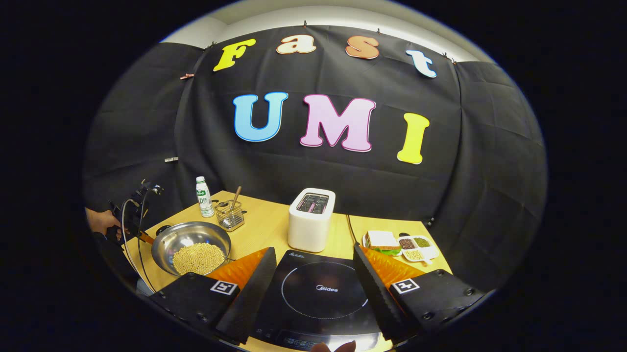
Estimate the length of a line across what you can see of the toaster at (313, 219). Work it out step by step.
Actual span ≈ 12.1 cm
Edges: (288, 215), (330, 223)
Apparent span = √((330 - 288)² + (223 - 215)²) = 43 px
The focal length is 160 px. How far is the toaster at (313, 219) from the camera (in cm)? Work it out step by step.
Depth = focal length × actual span / apparent span = 160 × 12.1 / 43 = 45.0 cm
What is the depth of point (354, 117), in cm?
72.6
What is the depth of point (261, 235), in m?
0.54
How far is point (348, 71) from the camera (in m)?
0.65
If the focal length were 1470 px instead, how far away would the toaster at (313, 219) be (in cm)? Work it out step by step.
Depth = focal length × actual span / apparent span = 1470 × 12.1 / 43 = 413.7 cm
